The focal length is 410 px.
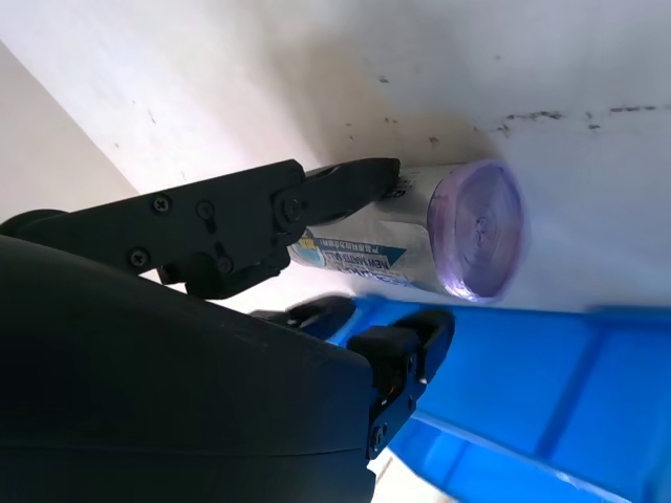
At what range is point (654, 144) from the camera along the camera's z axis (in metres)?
0.118

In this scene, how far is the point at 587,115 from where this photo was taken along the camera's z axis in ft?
0.404

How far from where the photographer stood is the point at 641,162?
0.124 metres

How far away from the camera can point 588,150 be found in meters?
0.131

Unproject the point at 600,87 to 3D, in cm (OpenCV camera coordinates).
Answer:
(7.2, -4.7, 11.6)

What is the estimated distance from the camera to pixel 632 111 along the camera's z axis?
115 millimetres

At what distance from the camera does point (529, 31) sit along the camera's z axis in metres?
0.115

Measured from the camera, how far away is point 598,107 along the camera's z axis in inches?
4.71

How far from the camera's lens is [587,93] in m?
0.119

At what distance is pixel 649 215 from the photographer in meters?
0.135
